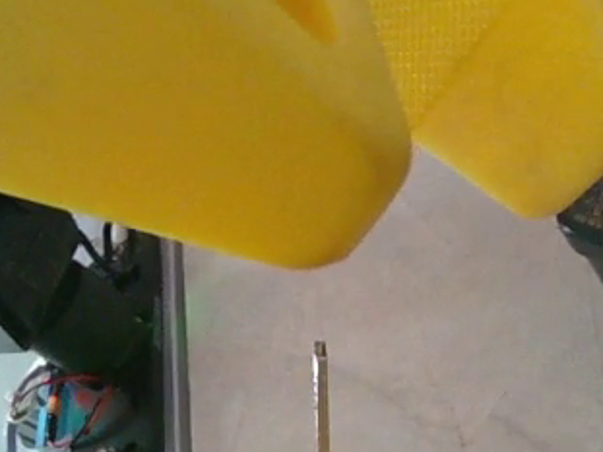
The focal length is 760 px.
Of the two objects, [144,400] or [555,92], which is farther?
[144,400]

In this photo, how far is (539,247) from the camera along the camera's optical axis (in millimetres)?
361

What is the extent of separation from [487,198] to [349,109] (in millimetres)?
359

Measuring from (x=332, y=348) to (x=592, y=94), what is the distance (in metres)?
0.337

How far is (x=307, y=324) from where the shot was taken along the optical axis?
425 millimetres

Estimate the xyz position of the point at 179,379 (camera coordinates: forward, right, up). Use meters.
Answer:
(0.460, -0.074, -0.094)

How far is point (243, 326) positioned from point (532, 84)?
38.9 cm

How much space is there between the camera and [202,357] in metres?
0.461

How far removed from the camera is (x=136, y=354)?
48.7 cm

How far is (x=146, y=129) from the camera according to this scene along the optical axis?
5.5 cm

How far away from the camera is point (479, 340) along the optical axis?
1.150ft

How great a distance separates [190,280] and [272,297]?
0.083 m

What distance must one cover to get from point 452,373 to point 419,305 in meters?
0.047

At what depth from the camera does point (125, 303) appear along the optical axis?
493 millimetres

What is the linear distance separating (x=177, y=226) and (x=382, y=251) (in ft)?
1.198

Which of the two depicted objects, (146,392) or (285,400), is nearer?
(285,400)

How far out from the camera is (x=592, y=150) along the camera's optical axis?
0.075 metres

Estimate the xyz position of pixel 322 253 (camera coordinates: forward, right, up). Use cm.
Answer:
(6.1, 0.2, -0.2)

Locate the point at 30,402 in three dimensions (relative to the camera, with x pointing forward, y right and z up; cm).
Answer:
(50.7, -18.3, -11.9)

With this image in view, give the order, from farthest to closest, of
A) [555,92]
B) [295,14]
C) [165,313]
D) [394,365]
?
[165,313], [394,365], [555,92], [295,14]

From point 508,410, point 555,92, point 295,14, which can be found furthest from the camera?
point 508,410

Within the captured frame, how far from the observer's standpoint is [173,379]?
46.2 cm

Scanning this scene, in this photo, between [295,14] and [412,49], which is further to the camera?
[412,49]
